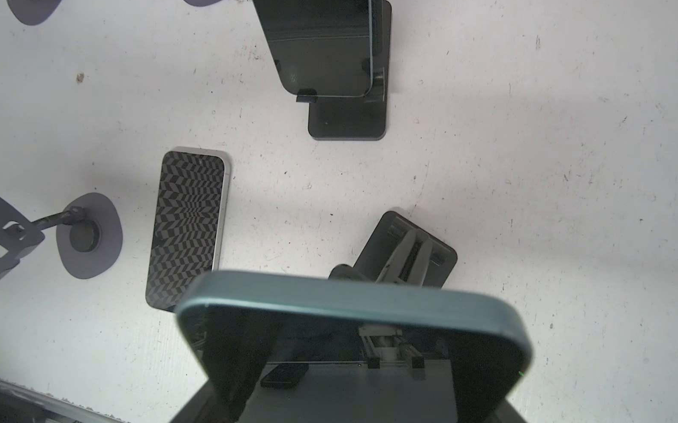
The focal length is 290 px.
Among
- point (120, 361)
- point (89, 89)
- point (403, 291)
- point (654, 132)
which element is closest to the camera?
point (403, 291)

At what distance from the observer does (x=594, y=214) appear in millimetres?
225

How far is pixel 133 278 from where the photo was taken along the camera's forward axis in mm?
297

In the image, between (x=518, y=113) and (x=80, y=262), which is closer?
(x=518, y=113)

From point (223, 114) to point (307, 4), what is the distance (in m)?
0.156

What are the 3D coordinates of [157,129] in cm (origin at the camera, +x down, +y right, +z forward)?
(-8.0, -19.3, 30.9)

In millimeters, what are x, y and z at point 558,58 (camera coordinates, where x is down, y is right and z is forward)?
(-120, 182, 242)

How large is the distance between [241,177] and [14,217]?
18.5 centimetres

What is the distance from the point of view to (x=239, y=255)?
0.278 meters

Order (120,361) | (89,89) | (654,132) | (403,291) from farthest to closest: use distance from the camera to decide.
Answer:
(89,89)
(120,361)
(654,132)
(403,291)

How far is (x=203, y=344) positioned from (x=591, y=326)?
0.279 metres

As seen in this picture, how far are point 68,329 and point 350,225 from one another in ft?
1.073

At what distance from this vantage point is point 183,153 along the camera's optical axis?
0.953ft

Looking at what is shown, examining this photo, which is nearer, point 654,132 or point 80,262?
point 654,132

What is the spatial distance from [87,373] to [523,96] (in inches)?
19.47

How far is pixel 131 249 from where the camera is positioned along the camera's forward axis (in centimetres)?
30.1

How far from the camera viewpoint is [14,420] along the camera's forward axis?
0.289 meters

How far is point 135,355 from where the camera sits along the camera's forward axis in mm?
289

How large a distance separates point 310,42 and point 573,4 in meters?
0.225

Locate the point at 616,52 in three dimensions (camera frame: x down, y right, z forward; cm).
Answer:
(-12.1, 22.3, 23.4)

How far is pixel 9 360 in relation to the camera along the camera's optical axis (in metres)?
0.317

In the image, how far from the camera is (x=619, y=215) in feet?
0.727

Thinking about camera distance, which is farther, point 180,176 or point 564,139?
point 180,176
